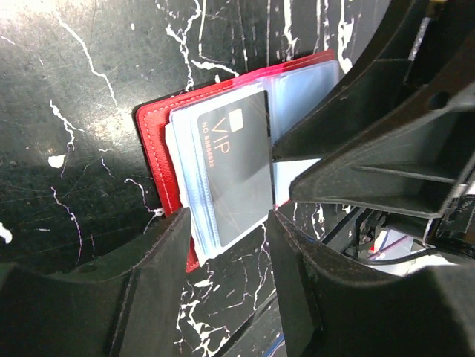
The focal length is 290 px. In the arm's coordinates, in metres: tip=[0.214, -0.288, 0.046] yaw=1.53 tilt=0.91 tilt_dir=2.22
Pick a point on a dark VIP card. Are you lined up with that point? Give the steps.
Dark VIP card: at (234, 133)
Spot straight below the gripper: (202, 204)
Error right in the image ≈ 0.020 m
Error up in the image ≈ 0.038 m
Image right, in the arm's axes = (cos(yaw), sin(yaw)) = (cos(1.53), sin(1.53)) = (0.041, 0.999)
Image up, in the arm's axes = (-sin(yaw), cos(yaw)) = (-0.999, 0.041)
Move = error right × image right + error up × image up = 0.020 × (0.041, 0.999) + 0.038 × (-0.999, 0.041) = (-0.037, 0.022) m
New position = tip + move = (0.214, -0.288) + (-0.037, 0.022) = (0.177, -0.266) m
Length of the move = √((-0.037)² + 0.022²) = 0.043 m
Lined up (within 0.02 m)? 0.043 ≥ 0.02, so no
